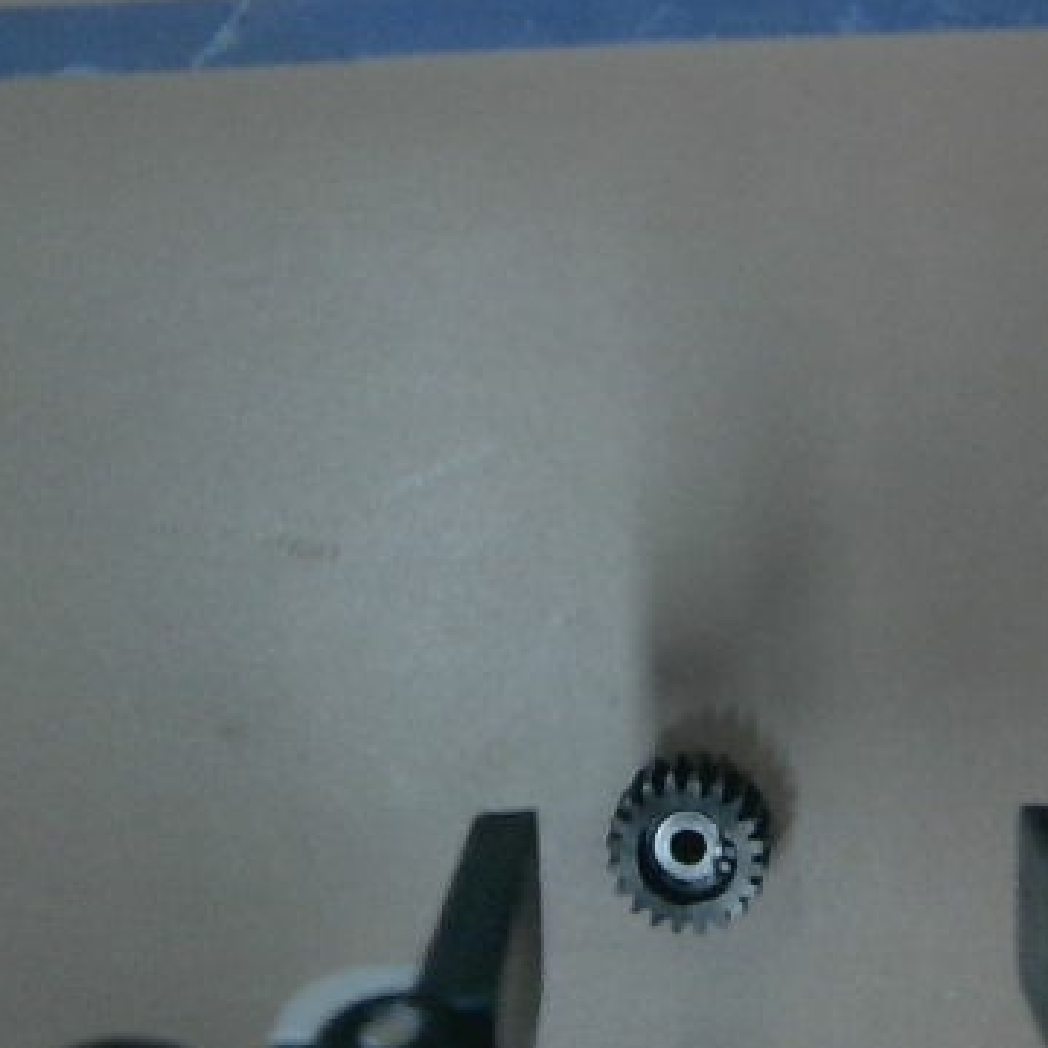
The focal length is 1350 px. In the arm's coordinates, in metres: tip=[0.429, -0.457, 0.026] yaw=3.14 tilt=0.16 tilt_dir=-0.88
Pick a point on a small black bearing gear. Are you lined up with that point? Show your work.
Small black bearing gear: pixel (691, 828)
Where the gripper would land: (781, 815)
Gap right in the image ≈ -0.012 m
Gap up in the image ≈ -0.001 m
Image right, in the arm's axes = (cos(yaw), sin(yaw)) = (cos(3.14), sin(3.14)) = (-1.000, 0.002)
Image up, in the arm's axes = (-sin(yaw), cos(yaw)) = (-0.002, -1.000)
Move = gap right × image right + gap up × image up = -0.012 × (-1.000, 0.002) + (-0.001) × (-0.002, -1.000) = (0.012, 0.001) m
Goal = tip + move = (0.429, -0.457) + (0.012, 0.001) = (0.441, -0.456) m
Distance to move = √(0.012² + 0.001²) = 0.012 m
Lined up (within 0.02 m)? 0.012 < 0.02, so yes
